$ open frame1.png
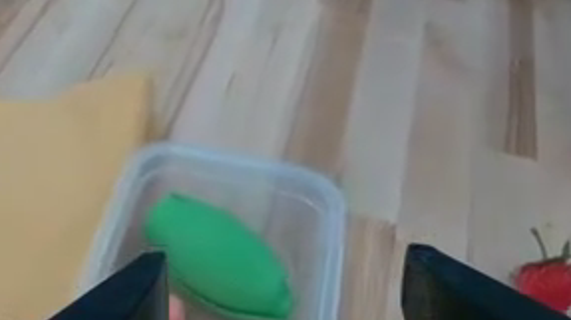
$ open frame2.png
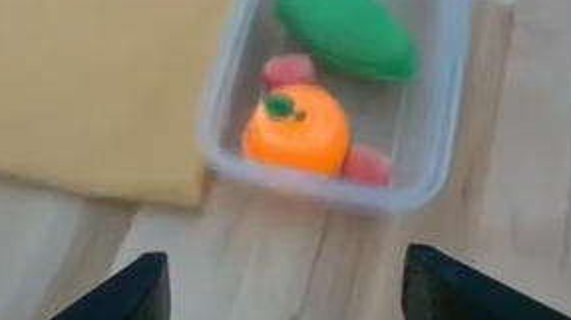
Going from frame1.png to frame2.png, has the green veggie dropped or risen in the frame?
risen

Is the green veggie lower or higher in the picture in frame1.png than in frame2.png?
lower

